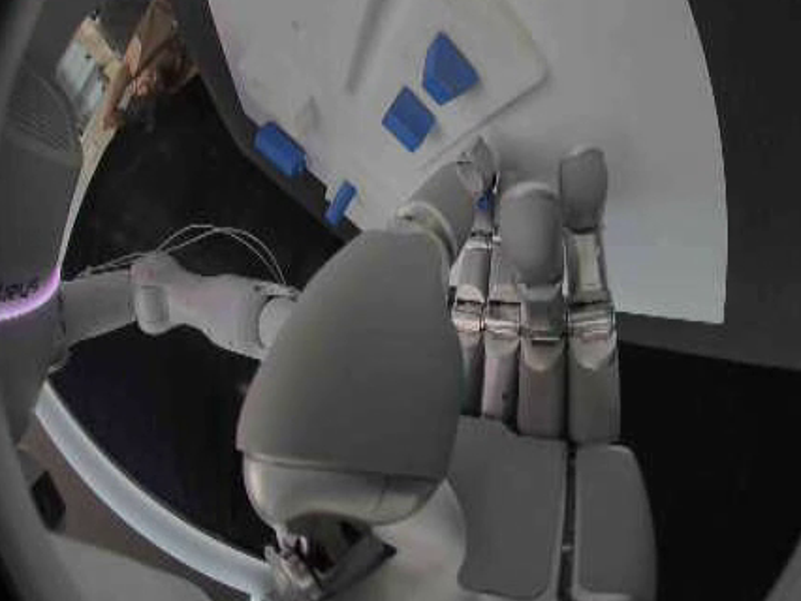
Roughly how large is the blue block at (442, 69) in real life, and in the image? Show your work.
Real span ≈ 1.8 cm
Edge pixels: (427, 52), (463, 93)
Span in pixels = √((463 − 427)² + (93 − 52)²) = 55 px
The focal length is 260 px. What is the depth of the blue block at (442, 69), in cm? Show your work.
Distance from the camera = focal length × real span / span in pixels = 260 × 1.8 / 55 = 8.5 cm
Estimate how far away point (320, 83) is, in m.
0.152
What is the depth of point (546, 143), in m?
0.107
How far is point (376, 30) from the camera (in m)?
0.101
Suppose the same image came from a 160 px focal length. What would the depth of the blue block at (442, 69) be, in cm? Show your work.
Distance from the camera = focal length × real span / span in pixels = 160 × 1.8 / 55 = 5.2 cm
